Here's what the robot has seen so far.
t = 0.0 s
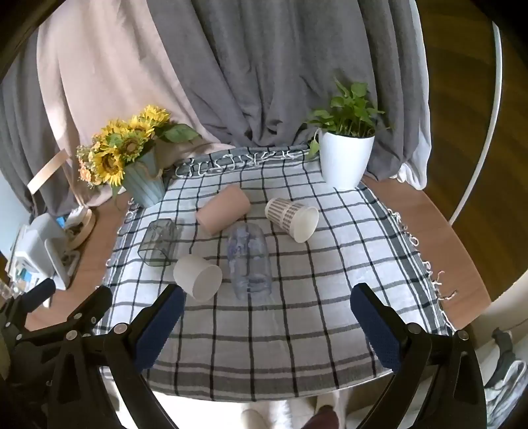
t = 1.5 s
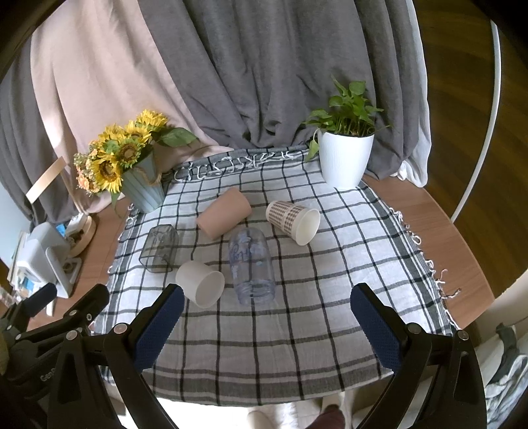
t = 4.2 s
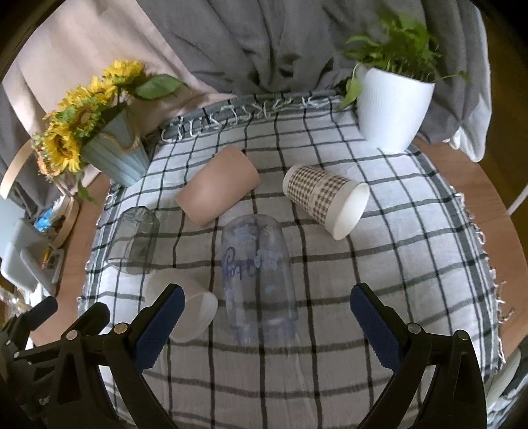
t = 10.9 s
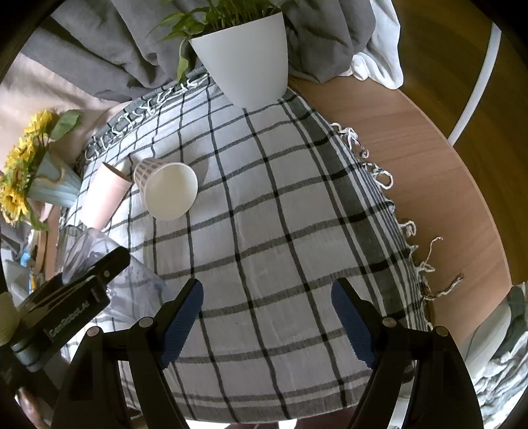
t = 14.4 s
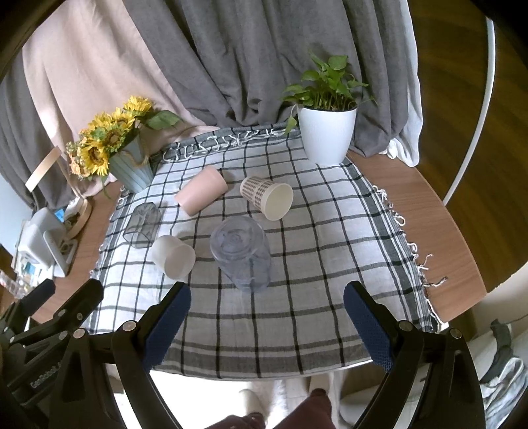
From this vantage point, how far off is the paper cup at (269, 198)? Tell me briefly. 14.0 inches or so.
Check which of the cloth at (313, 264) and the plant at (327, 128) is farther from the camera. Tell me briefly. The plant is further away.
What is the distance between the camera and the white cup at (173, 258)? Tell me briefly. Roughly 12.3 inches from the viewpoint.
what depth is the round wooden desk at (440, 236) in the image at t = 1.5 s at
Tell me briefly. 14.2 inches.
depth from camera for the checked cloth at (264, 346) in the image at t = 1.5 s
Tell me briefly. Roughly 10.8 inches.
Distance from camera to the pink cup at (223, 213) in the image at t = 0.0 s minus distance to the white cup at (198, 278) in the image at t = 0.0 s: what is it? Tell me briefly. About 4.7 inches further away.
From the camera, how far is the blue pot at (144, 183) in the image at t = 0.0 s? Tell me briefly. Roughly 18.8 inches from the viewpoint.
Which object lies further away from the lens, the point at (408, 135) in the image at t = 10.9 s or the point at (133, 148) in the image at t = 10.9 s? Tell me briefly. The point at (133, 148) in the image at t = 10.9 s, by depth.
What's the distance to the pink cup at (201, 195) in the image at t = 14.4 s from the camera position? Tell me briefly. About 16.3 inches.
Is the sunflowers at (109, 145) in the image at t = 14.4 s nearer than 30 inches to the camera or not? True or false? True
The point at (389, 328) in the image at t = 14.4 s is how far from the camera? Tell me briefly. Estimated at 2.6 inches.
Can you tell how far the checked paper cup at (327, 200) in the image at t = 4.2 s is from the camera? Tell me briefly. Around 8.1 inches.
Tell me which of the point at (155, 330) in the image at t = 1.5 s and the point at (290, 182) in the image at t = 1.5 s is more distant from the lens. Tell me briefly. The point at (290, 182) in the image at t = 1.5 s.
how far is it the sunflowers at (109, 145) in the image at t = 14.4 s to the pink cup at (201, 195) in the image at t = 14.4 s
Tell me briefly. Close to 10.7 inches.
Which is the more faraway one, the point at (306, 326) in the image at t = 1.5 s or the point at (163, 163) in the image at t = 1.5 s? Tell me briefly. The point at (163, 163) in the image at t = 1.5 s is deeper.
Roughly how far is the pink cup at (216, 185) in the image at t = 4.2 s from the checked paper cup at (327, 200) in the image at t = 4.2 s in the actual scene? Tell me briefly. roughly 5.5 inches
